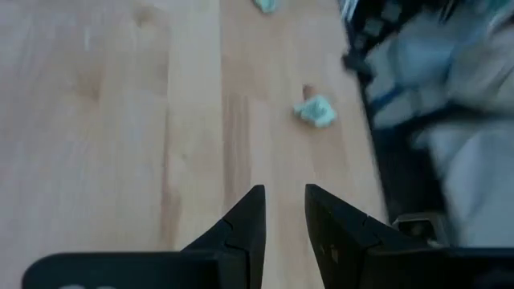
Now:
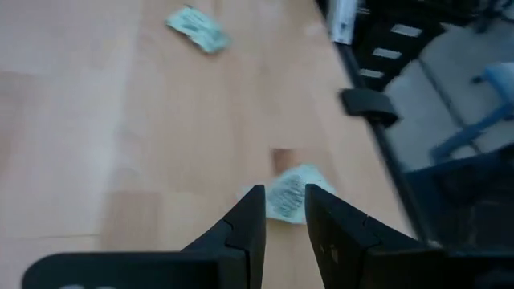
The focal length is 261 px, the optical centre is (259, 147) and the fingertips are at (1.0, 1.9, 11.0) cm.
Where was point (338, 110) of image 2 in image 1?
[340, 68]
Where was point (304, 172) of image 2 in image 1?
[321, 100]
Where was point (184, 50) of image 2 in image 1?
[250, 9]
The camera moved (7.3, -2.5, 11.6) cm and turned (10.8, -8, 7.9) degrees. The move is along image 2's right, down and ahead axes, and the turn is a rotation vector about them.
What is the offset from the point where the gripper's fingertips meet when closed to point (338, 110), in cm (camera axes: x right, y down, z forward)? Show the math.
Same point in image 1: (340, 68)
Lens distortion: small
With the camera's turn undone = (340, 68) rotated by (-10.8, 8, -7.9) degrees = (369, 104)
Disparity in x = 369 - 338 = 31 px
Pixels from centre = 369 - 259 = 110 px
Depth = (focal length * move right - pixels from centre * move ahead) / disparity = (261 * 7.3 - 110 * 11.6) / 31 = (1905.3 - 1276) / 31 = 629.3 / 31 = 20.3 cm
Right of the camera = (x - centre x) * depth / focal length = (338 - 259) * 20.3 / 261 = 6.1 cm
Down from the camera = (y - centre y) * depth / focal length = (110 - 147) * 20.3 / 261 = -2.9 cm
From the fingertips = (right, down, depth) - fingertips = (6.1, -2.9, 20.3) - (1.0, 1.9, 11.0) = (5.1, -4.8, 9.3) cm
Between the fingers? no
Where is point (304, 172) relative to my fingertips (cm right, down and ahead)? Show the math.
Same point in image 1: (321, 100)
Lens distortion: small
With the camera's turn undone = (321, 100) rotated by (-10.8, 8, -7.9) degrees = (355, 138)
Disparity in x = 355 - 304 = 51 px
Pixels from centre = 355 - 259 = 96 px
Depth = (focal length * move right - pixels from centre * move ahead) / disparity = (261 * 7.3 - 96 * 11.6) / 51 = (1905.3 - 1113.6) / 51 = 791.7 / 51 = 15.5 cm
Right of the camera = (x - centre x) * depth / focal length = (304 - 259) * 15.5 / 261 = 2.7 cm
Down from the camera = (y - centre y) * depth / focal length = (172 - 147) * 15.5 / 261 = 1.5 cm
From the fingertips = (right, down, depth) - fingertips = (2.7, 1.5, 15.5) - (1.0, 1.9, 11.0) = (1.7, -0.4, 4.5) cm
Between the fingers? no
